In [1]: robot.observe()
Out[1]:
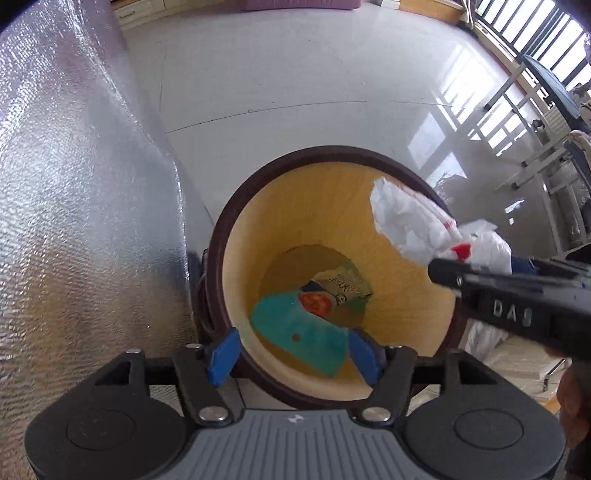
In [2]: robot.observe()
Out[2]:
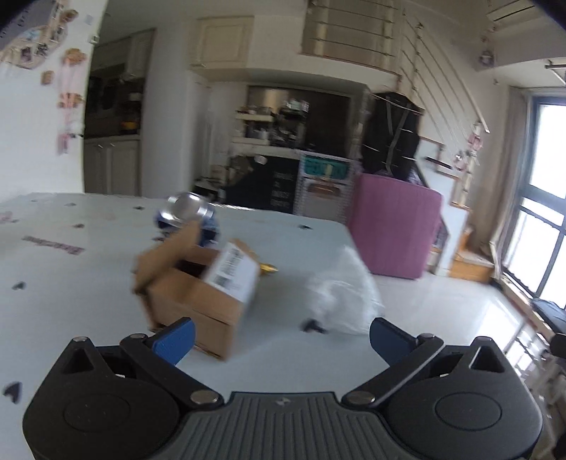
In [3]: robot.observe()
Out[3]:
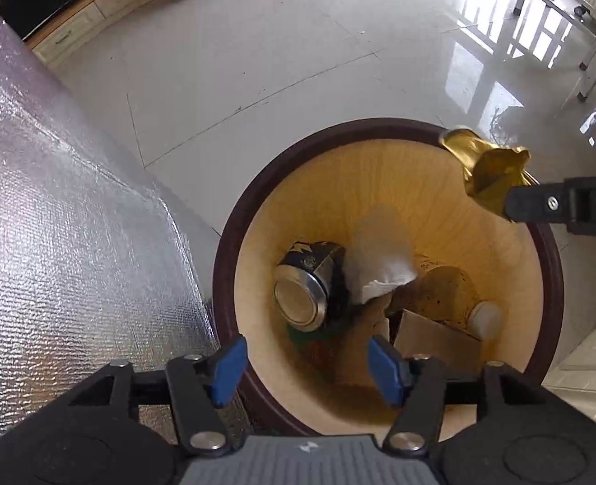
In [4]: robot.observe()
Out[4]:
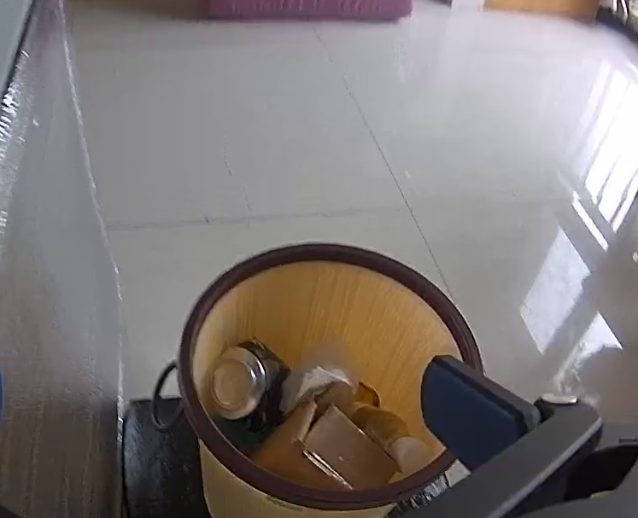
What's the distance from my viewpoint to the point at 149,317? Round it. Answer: approx. 1.14 m
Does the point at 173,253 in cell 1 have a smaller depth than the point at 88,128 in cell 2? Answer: yes
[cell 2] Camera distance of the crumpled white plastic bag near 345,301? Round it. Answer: approx. 0.29 m
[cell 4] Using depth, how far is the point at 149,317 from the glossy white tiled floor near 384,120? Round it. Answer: approx. 0.89 m
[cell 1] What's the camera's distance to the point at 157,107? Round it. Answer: approx. 0.84 m
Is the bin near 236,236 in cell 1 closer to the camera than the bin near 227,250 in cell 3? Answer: yes
